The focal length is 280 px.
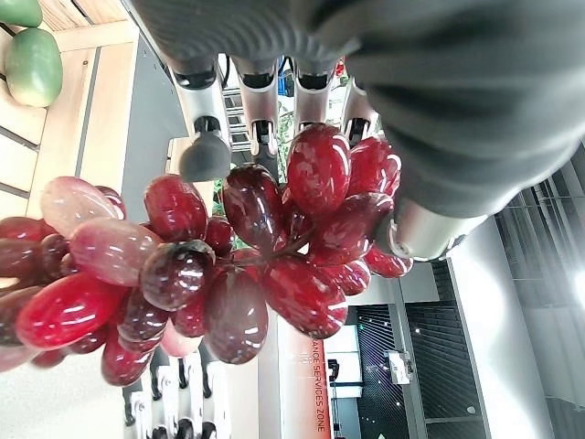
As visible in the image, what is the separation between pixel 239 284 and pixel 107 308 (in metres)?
0.05

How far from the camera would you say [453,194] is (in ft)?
0.22

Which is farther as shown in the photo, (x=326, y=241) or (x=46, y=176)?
(x=46, y=176)

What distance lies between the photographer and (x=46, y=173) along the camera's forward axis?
41.5 cm

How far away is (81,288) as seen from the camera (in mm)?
104

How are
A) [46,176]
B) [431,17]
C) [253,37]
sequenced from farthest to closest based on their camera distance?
[46,176] → [253,37] → [431,17]

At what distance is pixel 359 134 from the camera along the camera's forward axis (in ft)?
0.46

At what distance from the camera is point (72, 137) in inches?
17.21

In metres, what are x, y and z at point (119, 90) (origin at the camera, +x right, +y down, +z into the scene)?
(-0.291, -0.236, 0.470)

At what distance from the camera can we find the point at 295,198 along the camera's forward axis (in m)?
0.11

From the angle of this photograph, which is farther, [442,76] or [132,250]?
[132,250]

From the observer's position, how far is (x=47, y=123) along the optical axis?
1.448 feet

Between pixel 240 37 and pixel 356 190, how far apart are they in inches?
2.77

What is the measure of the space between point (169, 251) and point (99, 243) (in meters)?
0.03

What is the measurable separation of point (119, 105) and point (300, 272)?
506mm

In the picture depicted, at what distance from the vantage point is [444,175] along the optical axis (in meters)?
0.06

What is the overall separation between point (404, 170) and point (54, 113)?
580mm

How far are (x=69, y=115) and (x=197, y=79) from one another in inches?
19.18

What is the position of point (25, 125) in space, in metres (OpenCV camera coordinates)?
(-0.392, -0.157, 0.411)

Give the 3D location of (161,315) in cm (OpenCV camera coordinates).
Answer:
(-5.2, 3.1, 11.0)

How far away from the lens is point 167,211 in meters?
0.11

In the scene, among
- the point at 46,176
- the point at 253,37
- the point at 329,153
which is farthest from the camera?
the point at 46,176
